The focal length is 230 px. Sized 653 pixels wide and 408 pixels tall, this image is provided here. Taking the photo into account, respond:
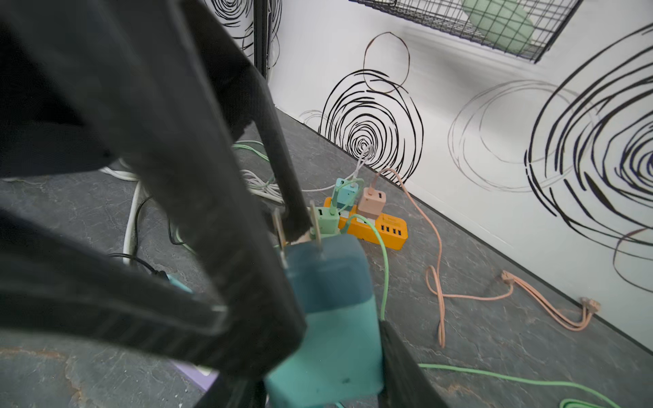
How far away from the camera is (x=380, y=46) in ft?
1.72

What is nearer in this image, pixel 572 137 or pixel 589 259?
pixel 572 137

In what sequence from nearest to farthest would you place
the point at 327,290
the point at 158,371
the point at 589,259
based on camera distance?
the point at 327,290 → the point at 158,371 → the point at 589,259

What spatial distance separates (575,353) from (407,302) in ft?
0.86

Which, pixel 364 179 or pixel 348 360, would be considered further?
pixel 364 179

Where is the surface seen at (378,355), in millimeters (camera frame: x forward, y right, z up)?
(72, 19, -46)

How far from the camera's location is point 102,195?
1.240 ft

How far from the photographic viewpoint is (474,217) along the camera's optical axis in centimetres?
51.0

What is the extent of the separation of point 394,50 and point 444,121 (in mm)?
187

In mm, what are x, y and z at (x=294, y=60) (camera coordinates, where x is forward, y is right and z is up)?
(705, -76, 410)

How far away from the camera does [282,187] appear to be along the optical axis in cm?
11.2

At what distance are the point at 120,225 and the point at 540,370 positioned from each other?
640mm

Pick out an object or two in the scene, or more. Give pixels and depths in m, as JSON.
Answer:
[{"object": "orange power strip", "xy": [382, 230], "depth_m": 0.405}]

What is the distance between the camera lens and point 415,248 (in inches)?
16.97

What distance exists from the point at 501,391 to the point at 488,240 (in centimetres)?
29.5

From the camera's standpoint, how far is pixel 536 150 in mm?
408

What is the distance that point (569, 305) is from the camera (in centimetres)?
40.6

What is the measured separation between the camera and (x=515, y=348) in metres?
0.33
